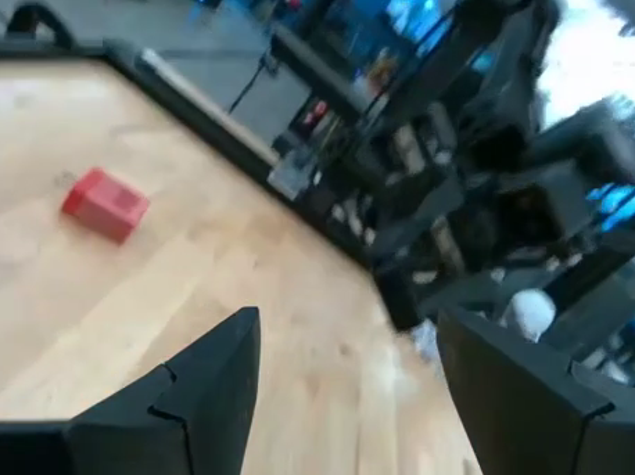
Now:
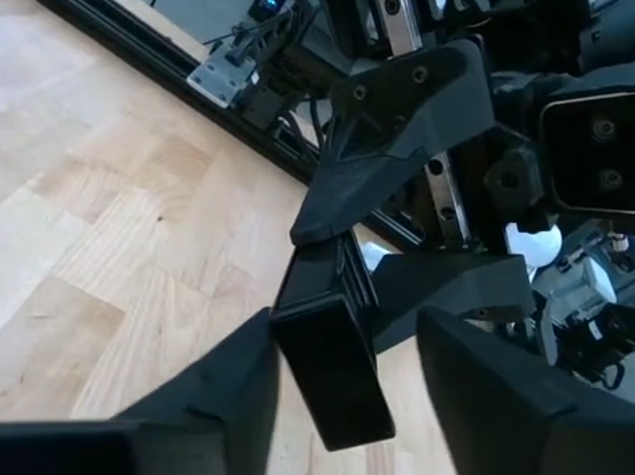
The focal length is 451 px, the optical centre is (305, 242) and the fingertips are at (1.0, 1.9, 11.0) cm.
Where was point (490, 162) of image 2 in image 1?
[466, 225]
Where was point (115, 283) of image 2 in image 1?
[233, 299]
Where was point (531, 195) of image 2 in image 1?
[491, 238]
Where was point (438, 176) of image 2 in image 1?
[442, 230]
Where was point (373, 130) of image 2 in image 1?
[402, 209]
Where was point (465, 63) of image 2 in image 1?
[445, 176]
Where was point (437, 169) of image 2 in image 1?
[441, 226]
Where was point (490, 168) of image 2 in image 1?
[467, 228]
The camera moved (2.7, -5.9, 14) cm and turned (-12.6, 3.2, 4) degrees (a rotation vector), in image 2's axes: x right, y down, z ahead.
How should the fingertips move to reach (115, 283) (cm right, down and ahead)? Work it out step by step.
In image 1: (233, 299)
Lens distortion: small
With the camera's turn undone = (233, 299) rotated by (12.6, -3.2, -4) degrees = (208, 205)
Disparity in x = 208 - 115 = 93 px
Pixels from centre = 208 - 305 = -97 px
Depth = (focal length * move right - pixels from centre * move ahead) / disparity = (451 * 2.7 - (-97) * 14) / 93 = (1217.7 - (-1358)) / 93 = 2575.7 / 93 = 27.7 cm
Right of the camera = (x - centre x) * depth / focal length = (115 - 305) * 27.7 / 451 = -11.7 cm
Down from the camera = (y - centre y) * depth / focal length = (283 - 242) * 27.7 / 451 = 2.5 cm
Offset = (right, down, depth) - fingertips = (-11.7, 2.5, 27.7) - (1.0, 1.9, 11.0) = (-12.7, 0.6, 16.7) cm
Between the fingers? no
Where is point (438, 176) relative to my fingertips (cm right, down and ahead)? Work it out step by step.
In image 1: (442, 230)
Lens distortion: small
With the camera's turn undone = (442, 230) rotated by (12.6, -3.2, -4) degrees = (414, 121)
Disparity in y = 121 - 176 = -55 px
Pixels from centre = 121 - 242 = -121 px
Depth = (focal length * move down - pixels from centre * move ahead) / disparity = (451 * (-5.9) - (-121) * 14) / (-55) = (-2660.9 - (-1694)) / (-55) = -966.9 / (-55) = 17.6 cm
Right of the camera = (x - centre x) * depth / focal length = (438 - 305) * 17.6 / 451 = 5.2 cm
Down from the camera = (y - centre y) * depth / focal length = (176 - 242) * 17.6 / 451 = -2.6 cm
Offset = (right, down, depth) - fingertips = (5.2, -2.6, 17.6) - (1.0, 1.9, 11.0) = (4.2, -4.5, 6.6) cm
Between the fingers? no
